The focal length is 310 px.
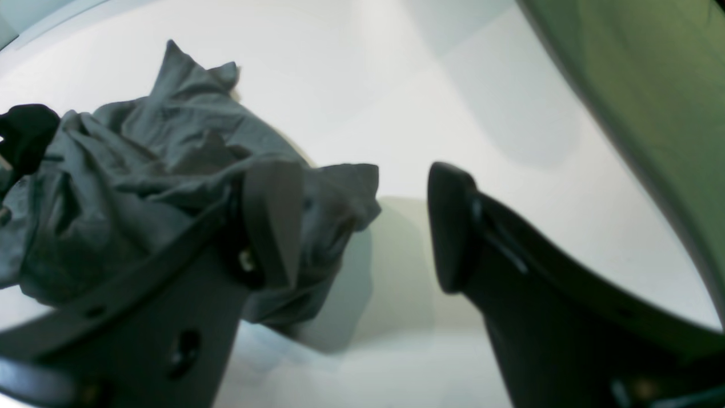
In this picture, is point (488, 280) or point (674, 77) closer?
point (488, 280)

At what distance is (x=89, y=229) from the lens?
0.857ft

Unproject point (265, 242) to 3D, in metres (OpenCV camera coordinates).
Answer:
(-0.027, 0.011, 0.087)

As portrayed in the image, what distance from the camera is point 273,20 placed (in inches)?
15.20

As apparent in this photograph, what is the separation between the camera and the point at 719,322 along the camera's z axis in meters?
0.184

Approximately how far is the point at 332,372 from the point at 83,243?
9.18 inches

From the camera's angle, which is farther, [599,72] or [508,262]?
[599,72]

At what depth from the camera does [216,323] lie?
0.078 metres

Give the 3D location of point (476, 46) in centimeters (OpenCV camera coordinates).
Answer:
(11.5, -15.8, 31.3)

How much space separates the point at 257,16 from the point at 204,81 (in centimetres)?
13.7

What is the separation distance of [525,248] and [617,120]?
0.859 feet

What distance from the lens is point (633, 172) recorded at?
0.231 meters

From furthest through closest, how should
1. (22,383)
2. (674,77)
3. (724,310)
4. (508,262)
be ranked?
(674,77)
(724,310)
(508,262)
(22,383)

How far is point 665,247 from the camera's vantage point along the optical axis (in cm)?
20.6

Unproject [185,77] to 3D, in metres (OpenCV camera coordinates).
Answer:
(-0.179, -0.128, 0.316)

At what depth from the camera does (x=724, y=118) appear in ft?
0.772

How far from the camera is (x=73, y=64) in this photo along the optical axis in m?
0.413

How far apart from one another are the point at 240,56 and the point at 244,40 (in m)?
0.027

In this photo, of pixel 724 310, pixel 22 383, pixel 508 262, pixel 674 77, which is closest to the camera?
pixel 22 383

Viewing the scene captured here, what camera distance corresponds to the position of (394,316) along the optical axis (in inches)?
8.47

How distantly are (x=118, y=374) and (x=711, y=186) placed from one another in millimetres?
332

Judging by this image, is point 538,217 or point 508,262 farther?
point 538,217

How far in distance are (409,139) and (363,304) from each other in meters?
0.145
